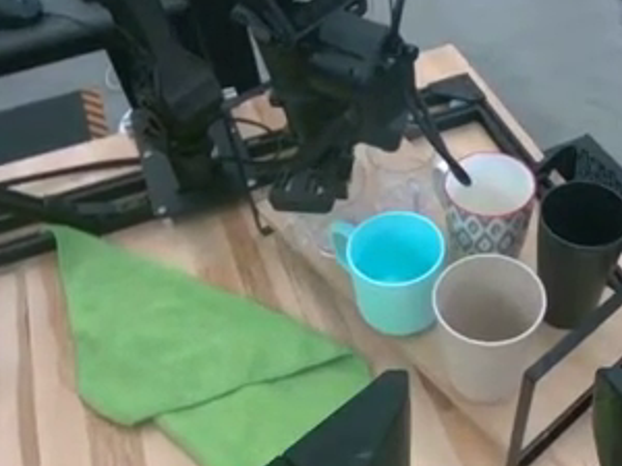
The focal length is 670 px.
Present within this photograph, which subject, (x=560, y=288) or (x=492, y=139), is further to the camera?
(x=492, y=139)

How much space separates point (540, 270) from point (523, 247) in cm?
6.4

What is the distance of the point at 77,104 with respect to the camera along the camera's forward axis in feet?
6.879

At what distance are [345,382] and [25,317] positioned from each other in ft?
1.193

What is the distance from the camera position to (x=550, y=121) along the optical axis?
2.140 meters

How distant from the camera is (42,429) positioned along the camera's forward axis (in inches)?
26.96

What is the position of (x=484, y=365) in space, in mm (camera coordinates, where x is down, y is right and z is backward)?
(103, 134, -503)

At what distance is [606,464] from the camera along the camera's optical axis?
3.55 inches

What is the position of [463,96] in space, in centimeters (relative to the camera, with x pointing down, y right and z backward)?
(-18.7, 21.0, -91.0)

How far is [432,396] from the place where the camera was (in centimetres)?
63.3

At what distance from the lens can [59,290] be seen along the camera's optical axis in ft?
2.637

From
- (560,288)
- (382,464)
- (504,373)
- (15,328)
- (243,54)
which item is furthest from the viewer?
(243,54)

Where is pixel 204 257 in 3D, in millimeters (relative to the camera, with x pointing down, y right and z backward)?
(30, -117, -804)

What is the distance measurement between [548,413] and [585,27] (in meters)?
2.314

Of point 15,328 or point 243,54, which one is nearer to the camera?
point 15,328

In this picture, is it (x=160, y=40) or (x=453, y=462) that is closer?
(x=453, y=462)

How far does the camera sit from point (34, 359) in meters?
0.743

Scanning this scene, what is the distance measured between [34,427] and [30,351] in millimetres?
94

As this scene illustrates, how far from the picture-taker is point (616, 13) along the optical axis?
252.7 centimetres

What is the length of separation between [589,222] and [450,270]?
14.7 cm

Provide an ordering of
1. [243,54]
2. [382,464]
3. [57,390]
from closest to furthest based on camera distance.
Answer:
1. [382,464]
2. [57,390]
3. [243,54]

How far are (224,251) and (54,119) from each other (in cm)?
137.0

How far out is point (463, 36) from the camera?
2.532 m
